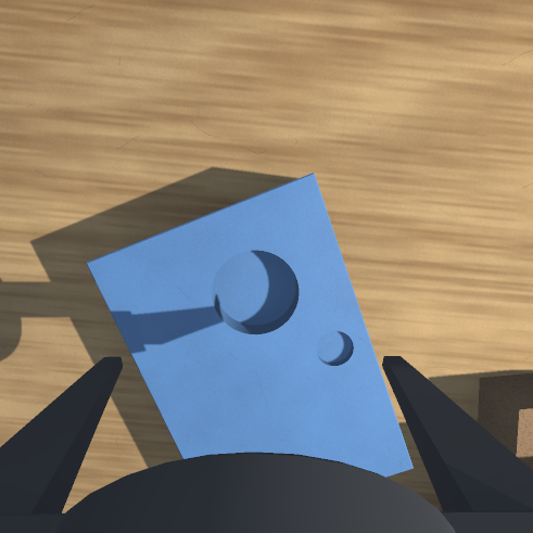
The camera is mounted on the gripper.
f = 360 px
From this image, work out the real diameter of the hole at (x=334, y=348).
1.5 cm.
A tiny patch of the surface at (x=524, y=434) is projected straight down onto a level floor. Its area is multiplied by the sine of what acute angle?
90 degrees.
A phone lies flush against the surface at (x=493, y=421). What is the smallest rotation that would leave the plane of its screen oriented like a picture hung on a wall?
0 degrees.
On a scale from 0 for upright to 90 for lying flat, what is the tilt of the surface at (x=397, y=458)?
90 degrees.
